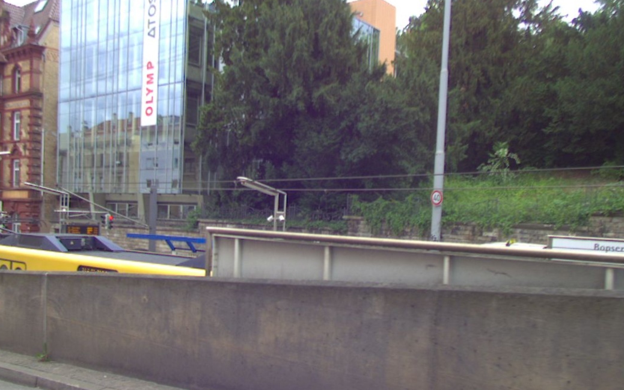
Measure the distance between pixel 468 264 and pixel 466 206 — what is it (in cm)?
2170

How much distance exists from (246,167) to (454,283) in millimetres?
32838

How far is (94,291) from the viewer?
250 inches

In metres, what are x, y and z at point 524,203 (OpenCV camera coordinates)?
(8.07, 0.35, 23.90)

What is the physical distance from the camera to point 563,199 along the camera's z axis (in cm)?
2257

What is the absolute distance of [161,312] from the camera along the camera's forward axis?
5676 mm

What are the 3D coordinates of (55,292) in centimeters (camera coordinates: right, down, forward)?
(-302, 111, 676)

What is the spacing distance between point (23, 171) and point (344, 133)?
96.9 ft

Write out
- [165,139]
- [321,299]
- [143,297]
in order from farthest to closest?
[165,139]
[143,297]
[321,299]

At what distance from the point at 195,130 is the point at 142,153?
473 centimetres

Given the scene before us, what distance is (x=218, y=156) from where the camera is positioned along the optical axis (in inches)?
1272

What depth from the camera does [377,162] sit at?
91.3 feet

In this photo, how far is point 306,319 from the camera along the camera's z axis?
467cm

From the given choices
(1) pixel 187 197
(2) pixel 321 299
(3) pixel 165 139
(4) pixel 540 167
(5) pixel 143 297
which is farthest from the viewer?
(1) pixel 187 197

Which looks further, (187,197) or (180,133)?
(187,197)

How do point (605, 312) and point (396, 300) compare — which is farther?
point (396, 300)

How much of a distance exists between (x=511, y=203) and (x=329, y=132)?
8.37 m

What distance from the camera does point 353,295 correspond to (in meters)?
4.44

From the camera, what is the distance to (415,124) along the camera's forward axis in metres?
26.6

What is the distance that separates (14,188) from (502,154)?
1436 inches

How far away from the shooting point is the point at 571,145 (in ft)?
98.4

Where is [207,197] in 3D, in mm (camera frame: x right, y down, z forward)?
(-6441, 115, 36552)

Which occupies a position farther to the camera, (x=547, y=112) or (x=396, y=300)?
(x=547, y=112)
